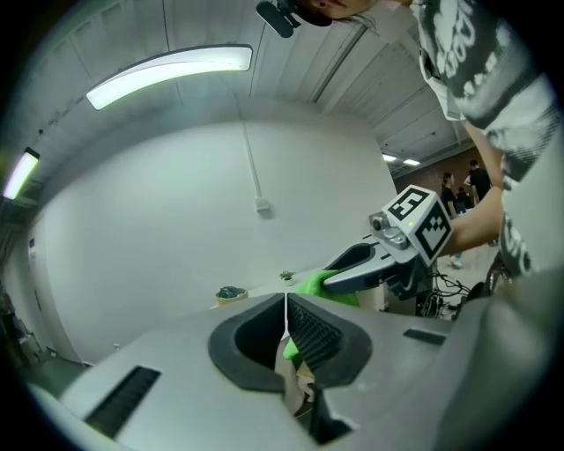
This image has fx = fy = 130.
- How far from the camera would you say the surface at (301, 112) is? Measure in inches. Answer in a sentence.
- Along the camera's viewing axis, the surface at (301, 112) is 49.2 inches out.
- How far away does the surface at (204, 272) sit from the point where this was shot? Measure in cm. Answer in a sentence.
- In this image, the depth of the surface at (204, 272) is roughly 81.2 centimetres.
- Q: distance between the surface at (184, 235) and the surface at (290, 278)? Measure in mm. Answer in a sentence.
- The direct distance between the surface at (184, 235) and the surface at (290, 278) works out to 781 millimetres.
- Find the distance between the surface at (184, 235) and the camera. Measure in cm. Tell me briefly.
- The surface at (184, 235) is at a depth of 80.3 centimetres.
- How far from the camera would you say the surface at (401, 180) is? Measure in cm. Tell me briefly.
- The surface at (401, 180) is at a depth of 401.9 centimetres.
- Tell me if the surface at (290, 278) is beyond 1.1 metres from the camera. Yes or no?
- no
